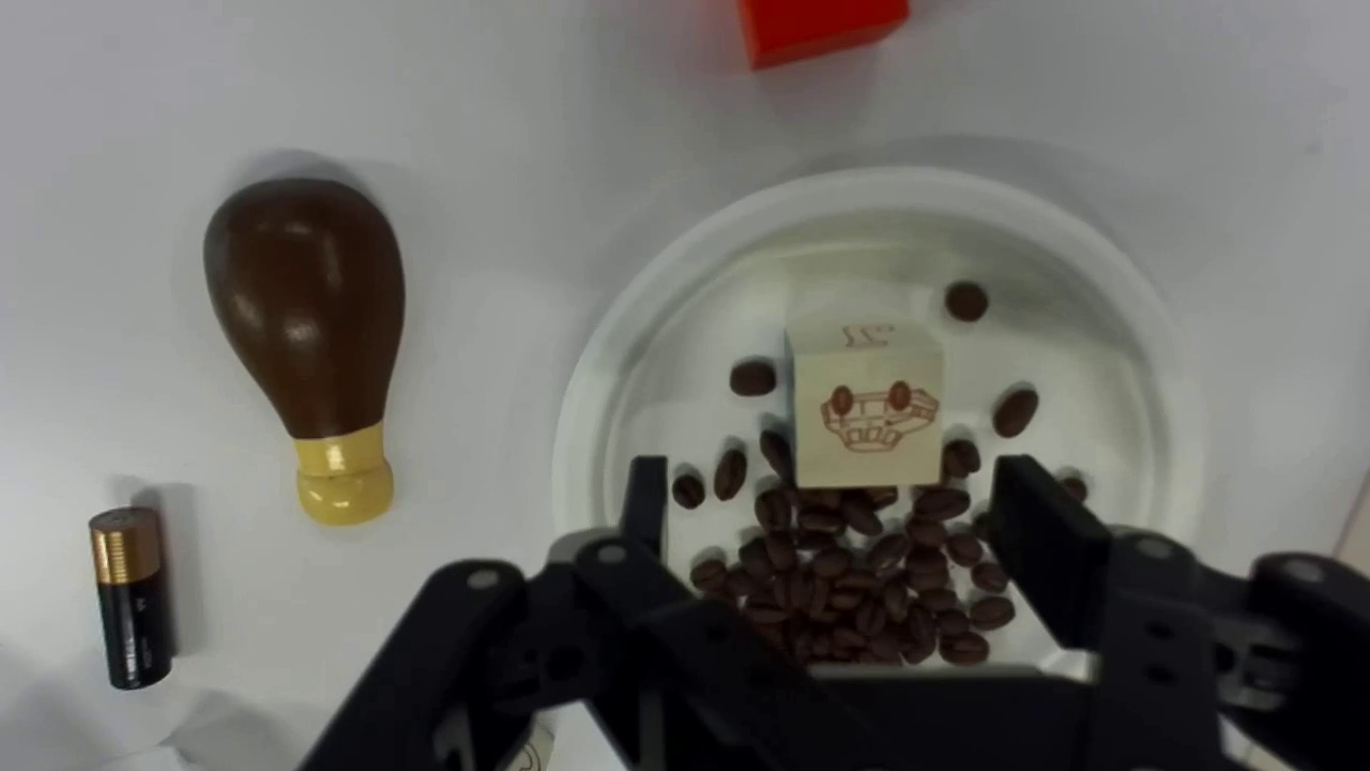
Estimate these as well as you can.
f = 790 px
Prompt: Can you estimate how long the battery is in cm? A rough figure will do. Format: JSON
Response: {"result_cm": 5}

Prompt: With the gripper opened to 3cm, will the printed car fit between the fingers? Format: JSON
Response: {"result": true}

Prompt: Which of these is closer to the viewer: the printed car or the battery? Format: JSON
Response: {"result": "printed car"}

